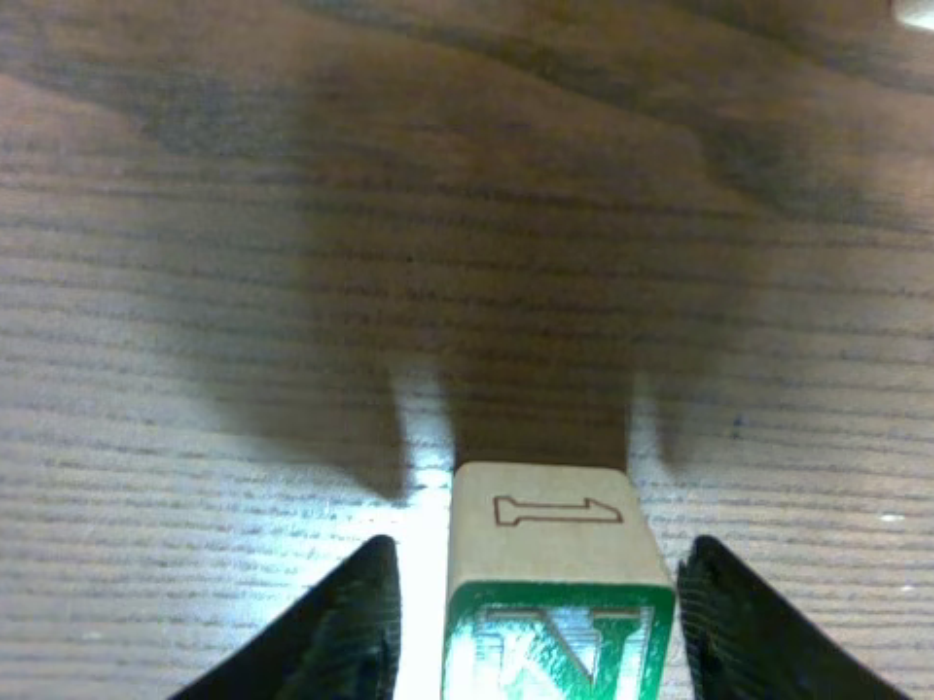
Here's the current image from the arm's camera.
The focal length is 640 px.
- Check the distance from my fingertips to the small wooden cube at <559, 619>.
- 1.7 centimeters
